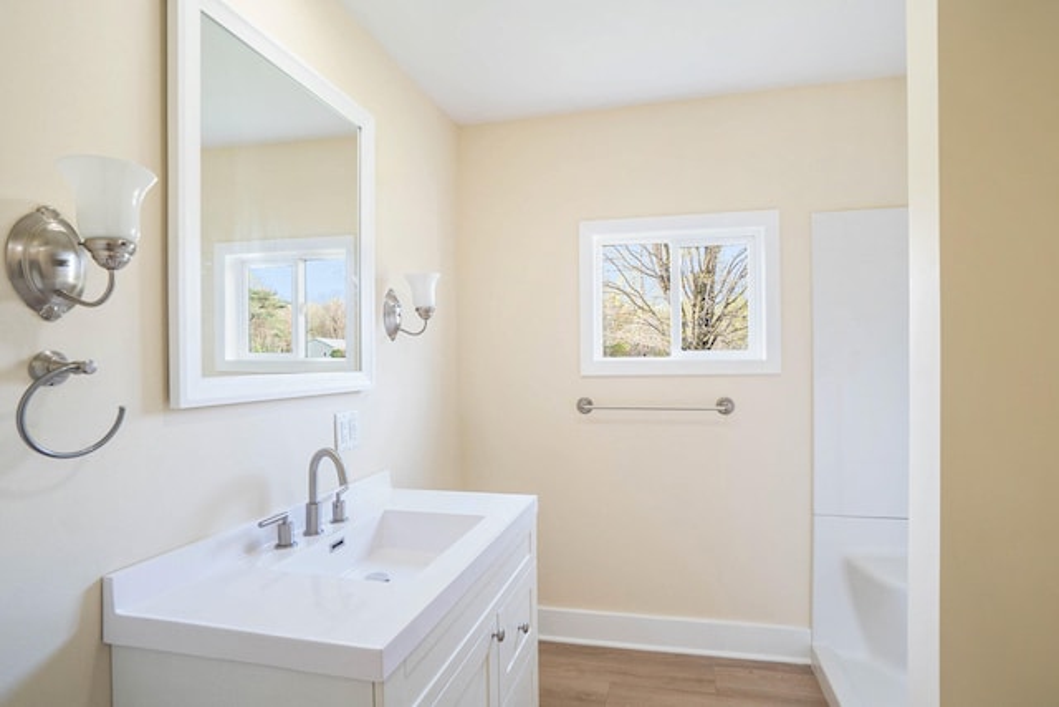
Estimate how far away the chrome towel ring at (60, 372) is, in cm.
93.5
